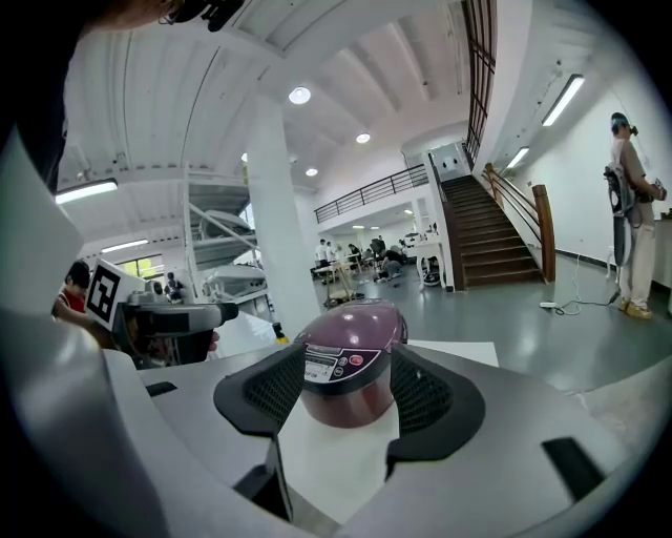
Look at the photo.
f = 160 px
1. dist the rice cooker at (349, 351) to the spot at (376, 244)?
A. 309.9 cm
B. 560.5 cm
B
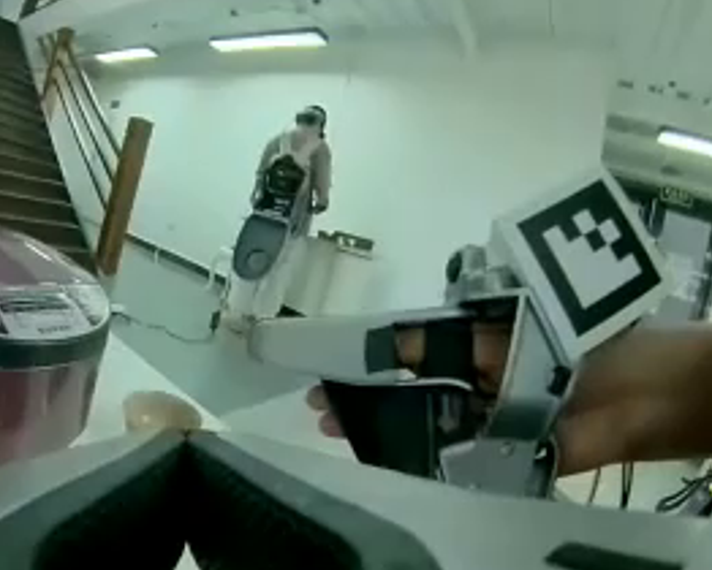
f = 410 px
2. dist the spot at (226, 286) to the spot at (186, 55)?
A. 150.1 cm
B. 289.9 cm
B
